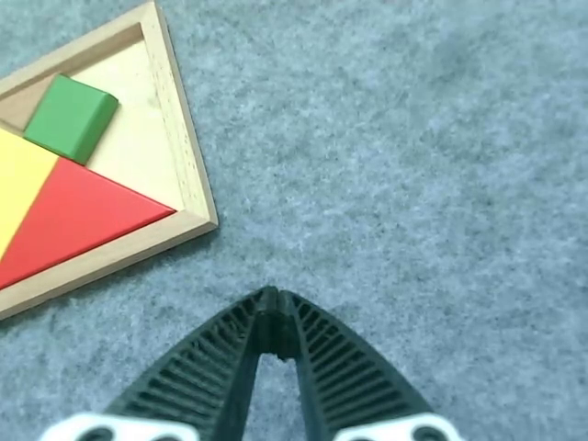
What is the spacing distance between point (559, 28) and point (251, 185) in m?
0.131

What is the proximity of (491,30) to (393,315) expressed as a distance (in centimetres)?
11.5

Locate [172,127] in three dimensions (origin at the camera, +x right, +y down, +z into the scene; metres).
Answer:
(-0.056, -0.040, 0.177)

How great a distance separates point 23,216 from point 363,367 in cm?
16.8

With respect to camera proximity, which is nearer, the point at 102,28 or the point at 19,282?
the point at 19,282

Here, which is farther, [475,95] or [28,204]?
[28,204]

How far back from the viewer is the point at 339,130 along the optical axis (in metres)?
0.166

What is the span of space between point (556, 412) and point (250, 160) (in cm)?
13.7

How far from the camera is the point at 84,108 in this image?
18.9cm

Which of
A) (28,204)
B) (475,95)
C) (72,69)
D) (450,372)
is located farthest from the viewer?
(72,69)

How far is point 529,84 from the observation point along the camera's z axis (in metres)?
0.151

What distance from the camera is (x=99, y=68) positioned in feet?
0.672

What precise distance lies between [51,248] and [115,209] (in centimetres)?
3.3

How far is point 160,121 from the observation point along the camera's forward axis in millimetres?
187

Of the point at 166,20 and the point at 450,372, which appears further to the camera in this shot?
the point at 166,20

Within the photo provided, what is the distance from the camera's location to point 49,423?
0.164m

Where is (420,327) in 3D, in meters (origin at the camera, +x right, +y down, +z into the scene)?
(0.039, 0.036, 0.139)

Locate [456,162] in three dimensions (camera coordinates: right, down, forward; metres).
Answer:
(0.055, -0.021, 0.151)

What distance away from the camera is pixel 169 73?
0.609 feet

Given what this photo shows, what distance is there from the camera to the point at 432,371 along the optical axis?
0.441 feet

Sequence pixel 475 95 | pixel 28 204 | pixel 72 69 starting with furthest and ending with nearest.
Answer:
pixel 72 69, pixel 28 204, pixel 475 95

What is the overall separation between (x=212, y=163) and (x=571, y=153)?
5.30 inches

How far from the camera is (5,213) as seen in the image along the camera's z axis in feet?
0.612
